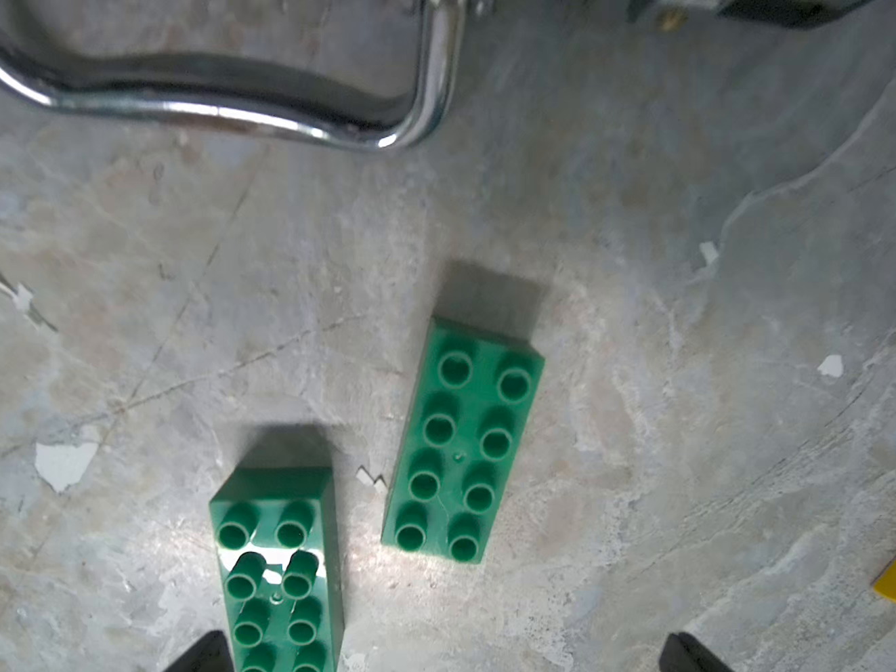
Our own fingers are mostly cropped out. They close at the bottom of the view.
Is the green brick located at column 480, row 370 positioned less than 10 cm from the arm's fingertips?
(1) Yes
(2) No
(1) Yes
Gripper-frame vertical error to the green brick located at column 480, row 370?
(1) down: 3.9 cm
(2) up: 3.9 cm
(2) up: 3.9 cm
